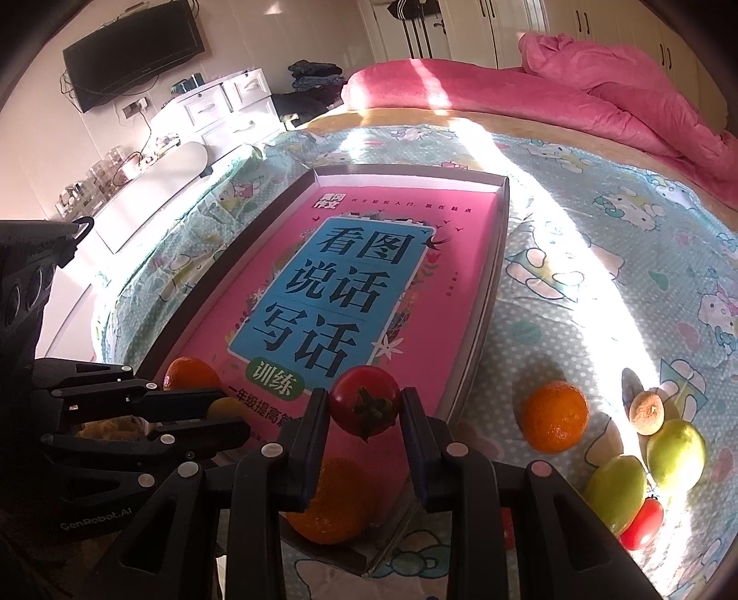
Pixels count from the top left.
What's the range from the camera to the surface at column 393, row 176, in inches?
~10.6 inches.

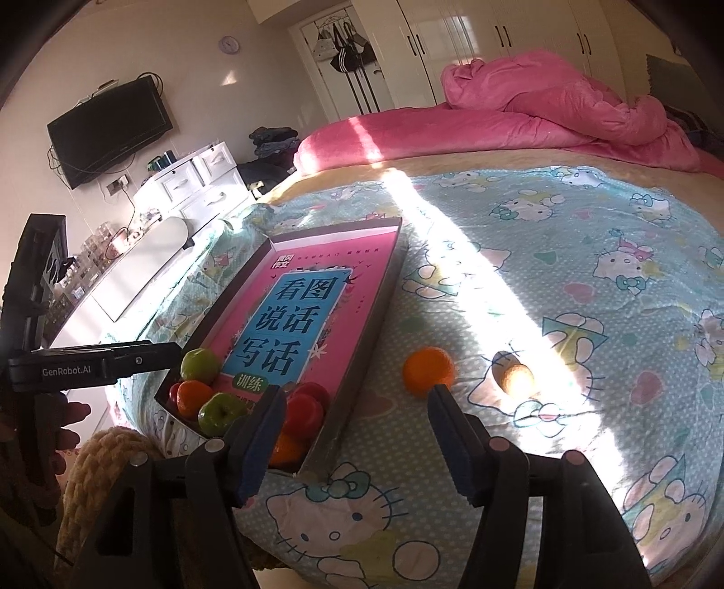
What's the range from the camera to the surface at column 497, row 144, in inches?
~21.9 inches.

